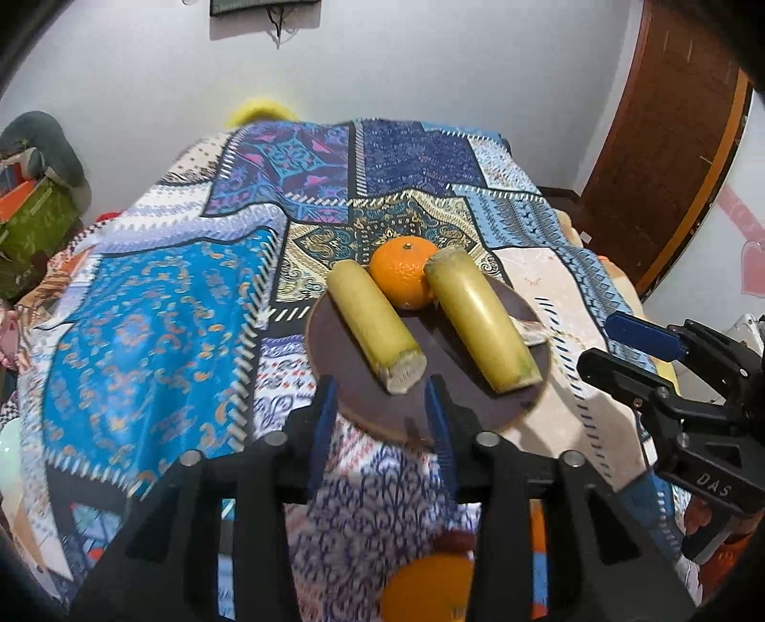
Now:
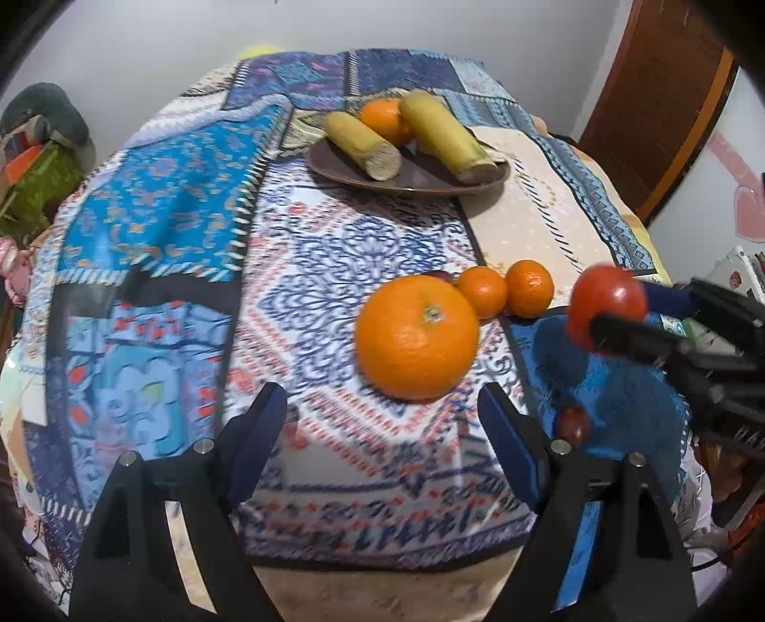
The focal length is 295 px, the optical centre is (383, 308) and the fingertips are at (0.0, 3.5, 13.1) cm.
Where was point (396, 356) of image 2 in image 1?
out of view
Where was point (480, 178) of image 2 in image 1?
[520, 390]
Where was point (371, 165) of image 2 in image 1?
[390, 381]
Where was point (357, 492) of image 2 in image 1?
out of view
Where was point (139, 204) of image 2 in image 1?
[114, 388]
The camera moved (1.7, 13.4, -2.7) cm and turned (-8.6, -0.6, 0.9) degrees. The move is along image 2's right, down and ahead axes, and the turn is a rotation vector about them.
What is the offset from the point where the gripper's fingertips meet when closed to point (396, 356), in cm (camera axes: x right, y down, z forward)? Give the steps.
In image 1: out of view, so can't triangulate
Depth by eye: about 12.5 cm
Right of the camera = (x - centre x) * depth / focal length = (396 - 383) * 12.5 / 295 = 0.6 cm
Down from the camera = (y - centre y) * depth / focal length = (356 - 308) * 12.5 / 295 = 2.0 cm
From the fingertips = (right, down, depth) - fingertips = (0.6, 2.0, 12.5) - (0.0, 3.5, 13.1) = (0.6, -1.5, -0.6) cm
Between the fingers? maybe
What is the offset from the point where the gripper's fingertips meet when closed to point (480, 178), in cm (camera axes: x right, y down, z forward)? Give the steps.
In image 1: (520, 390)
Lens distortion: too large to triangulate
Depth by eye: about 21.6 cm
Right of the camera: about 8.0 cm
Down from the camera: about -10.7 cm
From the fingertips = (right, down, depth) - fingertips = (8.0, -10.7, 21.6) - (0.0, 3.5, 13.1) = (8.0, -14.2, 8.5) cm
Between the fingers? no
